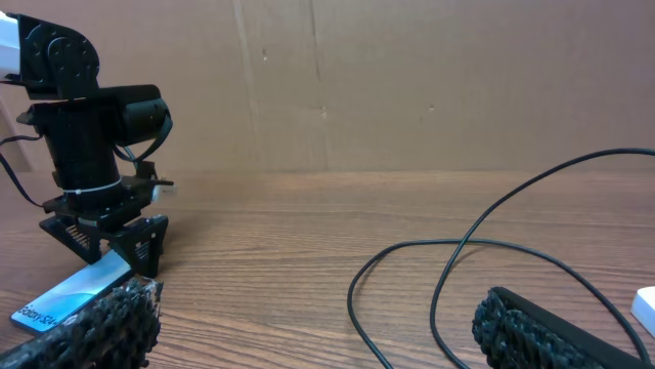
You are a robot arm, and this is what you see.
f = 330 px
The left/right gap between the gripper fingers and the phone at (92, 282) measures 28.8cm left.
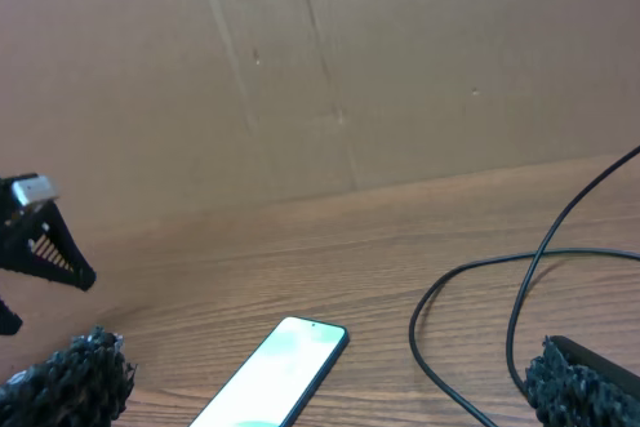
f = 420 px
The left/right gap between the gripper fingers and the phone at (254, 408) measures 6.4cm left.
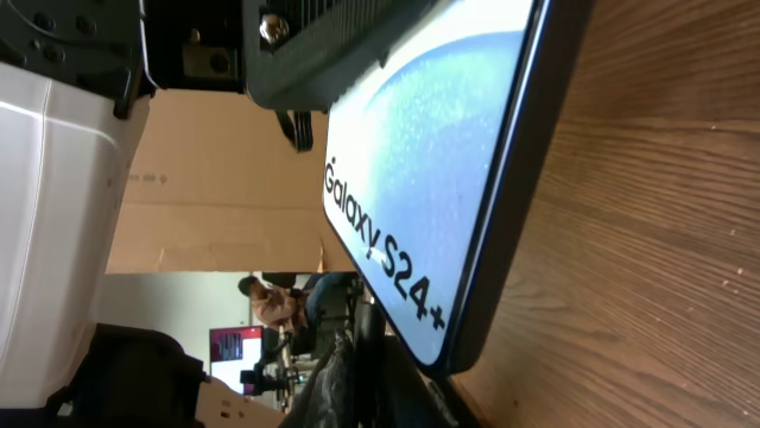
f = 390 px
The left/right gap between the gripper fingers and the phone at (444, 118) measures 1.0cm right.
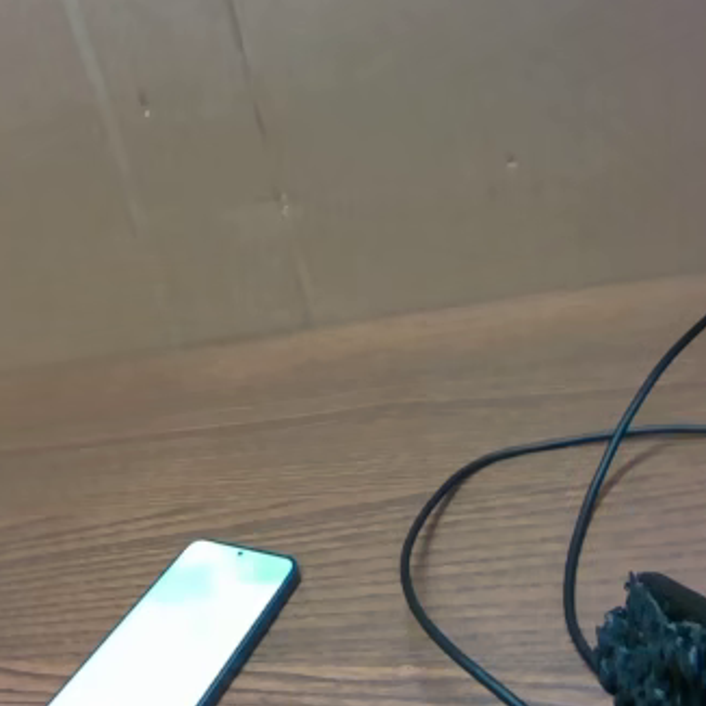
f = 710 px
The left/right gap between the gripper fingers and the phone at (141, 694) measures 6.4cm left.
